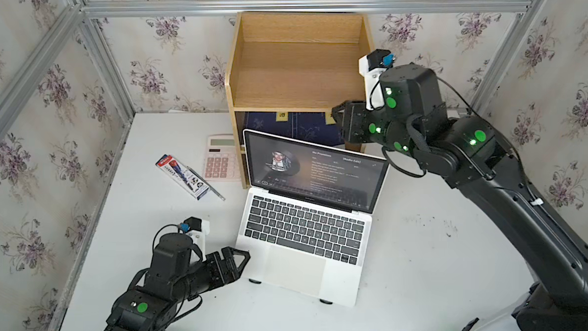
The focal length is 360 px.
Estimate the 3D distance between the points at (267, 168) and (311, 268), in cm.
26.1
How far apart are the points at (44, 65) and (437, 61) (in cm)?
106.5
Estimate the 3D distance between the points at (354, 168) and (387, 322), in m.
0.395
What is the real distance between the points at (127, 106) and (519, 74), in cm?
122.9
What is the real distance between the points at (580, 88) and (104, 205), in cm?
126.6
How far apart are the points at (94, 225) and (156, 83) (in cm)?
47.3
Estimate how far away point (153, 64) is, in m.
1.135
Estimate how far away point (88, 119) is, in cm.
103.9
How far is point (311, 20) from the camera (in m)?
0.902
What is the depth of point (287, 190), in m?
0.899
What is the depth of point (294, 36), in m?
0.933
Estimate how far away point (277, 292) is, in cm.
84.6
